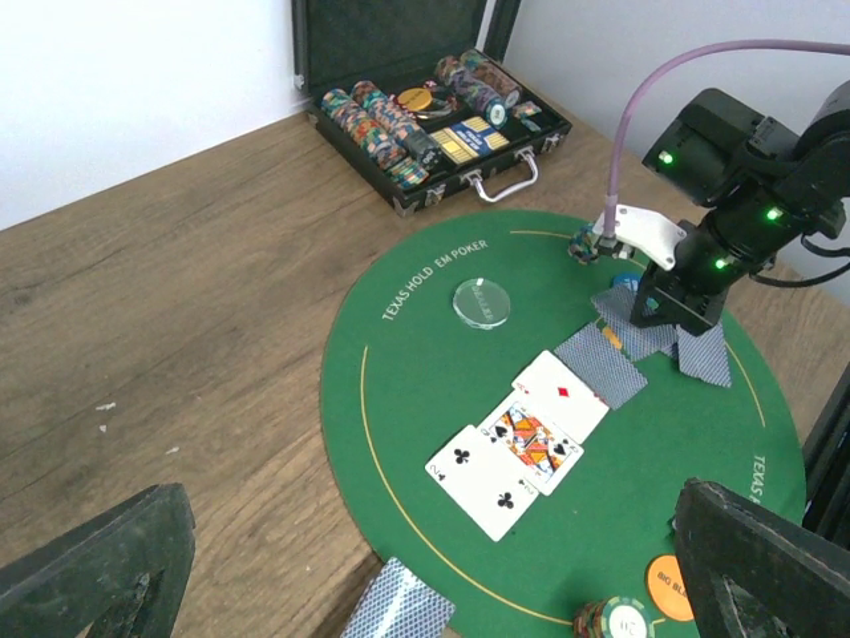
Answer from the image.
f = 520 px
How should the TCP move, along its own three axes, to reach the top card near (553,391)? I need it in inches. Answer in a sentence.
Using the gripper's own axes, the move from the fingertips to the top card near (553,391) is 4.7 inches right, 8.0 inches down and 14.3 inches forward.
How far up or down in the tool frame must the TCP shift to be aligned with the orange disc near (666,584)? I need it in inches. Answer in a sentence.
In the gripper's own frame, the vertical correction needed to align with the orange disc near (666,584) is 11.9 inches down.
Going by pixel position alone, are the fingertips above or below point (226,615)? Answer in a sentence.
The fingertips appear above point (226,615) in the picture.
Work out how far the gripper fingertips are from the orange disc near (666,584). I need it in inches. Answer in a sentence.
Right now, the orange disc near (666,584) is 16.7 inches from the gripper tips.
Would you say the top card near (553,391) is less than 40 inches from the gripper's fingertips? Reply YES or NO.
YES.
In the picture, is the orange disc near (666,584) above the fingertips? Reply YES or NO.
NO.
